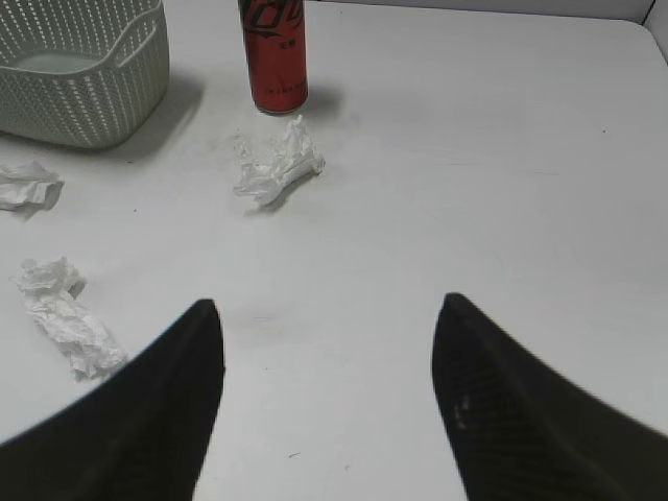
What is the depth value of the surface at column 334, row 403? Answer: 32.2 cm
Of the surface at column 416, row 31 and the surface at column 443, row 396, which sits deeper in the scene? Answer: the surface at column 416, row 31
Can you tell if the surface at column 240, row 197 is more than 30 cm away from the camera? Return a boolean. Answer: true
